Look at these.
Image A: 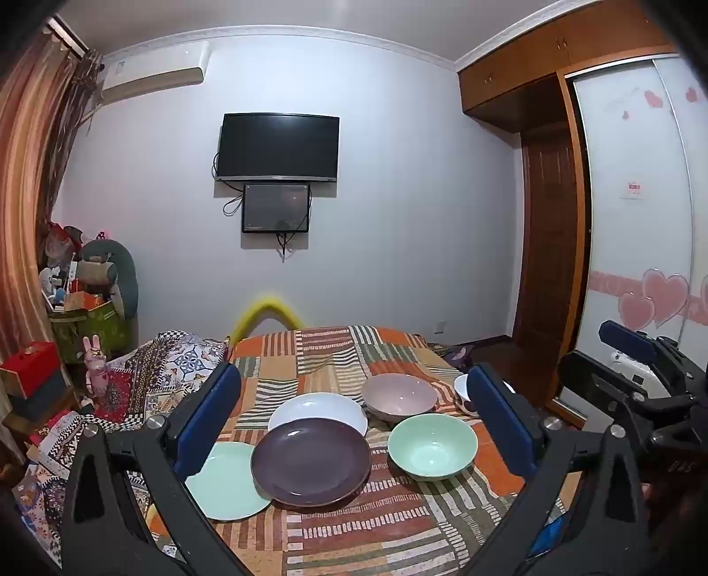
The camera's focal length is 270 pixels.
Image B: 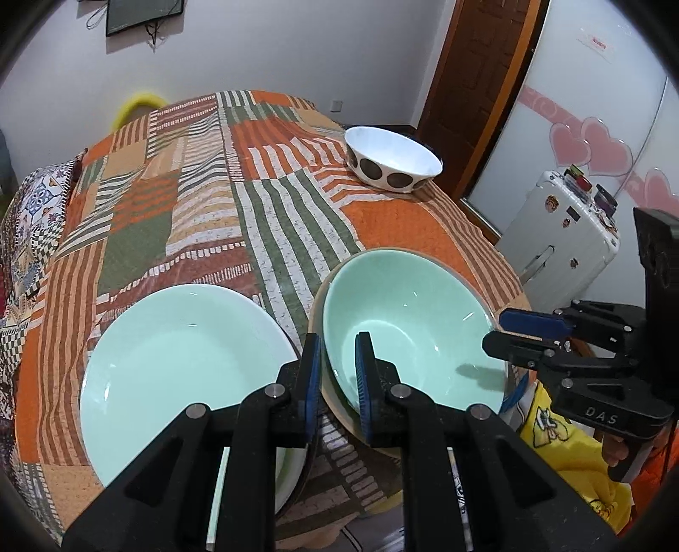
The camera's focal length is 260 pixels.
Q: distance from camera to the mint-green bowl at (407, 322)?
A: Roughly 202 mm
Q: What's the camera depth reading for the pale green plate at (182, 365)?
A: Roughly 161 mm
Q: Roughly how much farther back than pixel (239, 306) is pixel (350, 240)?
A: Roughly 76 mm
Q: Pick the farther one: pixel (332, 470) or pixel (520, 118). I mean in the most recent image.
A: Pixel (520, 118)
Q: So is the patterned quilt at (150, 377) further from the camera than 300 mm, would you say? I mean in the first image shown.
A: Yes
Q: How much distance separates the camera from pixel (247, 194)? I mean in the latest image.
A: Roughly 288 mm
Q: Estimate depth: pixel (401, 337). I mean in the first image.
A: Roughly 1022 mm
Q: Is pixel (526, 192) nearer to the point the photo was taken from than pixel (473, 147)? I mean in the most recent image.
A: Yes
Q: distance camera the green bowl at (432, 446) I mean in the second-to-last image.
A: Roughly 408 mm
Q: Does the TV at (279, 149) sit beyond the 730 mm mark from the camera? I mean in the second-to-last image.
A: Yes
